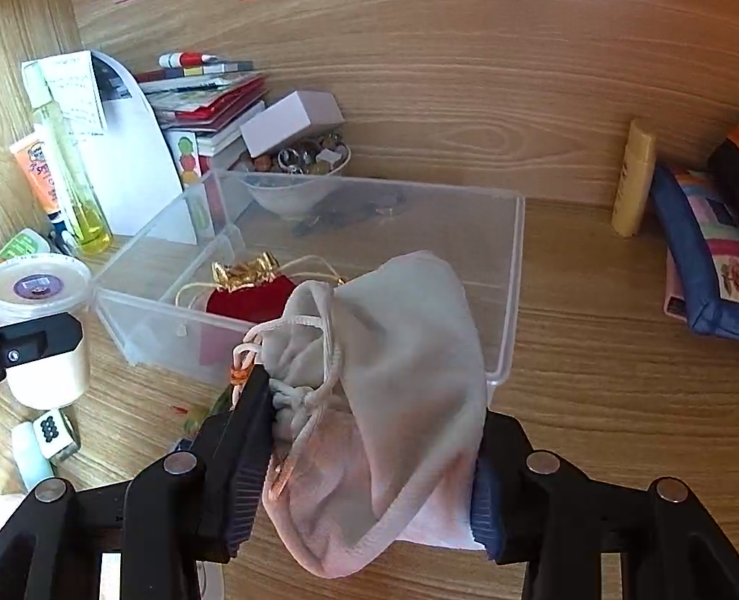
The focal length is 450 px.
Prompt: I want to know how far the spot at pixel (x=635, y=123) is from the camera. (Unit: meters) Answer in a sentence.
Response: The distance from the camera to the spot at pixel (x=635, y=123) is 0.303 meters.

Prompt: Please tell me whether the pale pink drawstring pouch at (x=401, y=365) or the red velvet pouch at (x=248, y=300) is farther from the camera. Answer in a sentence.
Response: Comparing how far the pale pink drawstring pouch at (x=401, y=365) and the red velvet pouch at (x=248, y=300) are from the camera, the farther is the red velvet pouch.

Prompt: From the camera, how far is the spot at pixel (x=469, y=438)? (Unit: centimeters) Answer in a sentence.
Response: In camera coordinates, the spot at pixel (x=469, y=438) has a depth of 8.7 centimeters.

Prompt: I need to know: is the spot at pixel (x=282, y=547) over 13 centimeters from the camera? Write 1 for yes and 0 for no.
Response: 1

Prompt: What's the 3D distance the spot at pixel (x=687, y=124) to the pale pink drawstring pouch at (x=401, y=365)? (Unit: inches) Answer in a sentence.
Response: A straight line from the spot at pixel (x=687, y=124) to the pale pink drawstring pouch at (x=401, y=365) would be 15.5 inches long.

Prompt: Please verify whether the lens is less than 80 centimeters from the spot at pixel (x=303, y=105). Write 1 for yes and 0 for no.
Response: 1

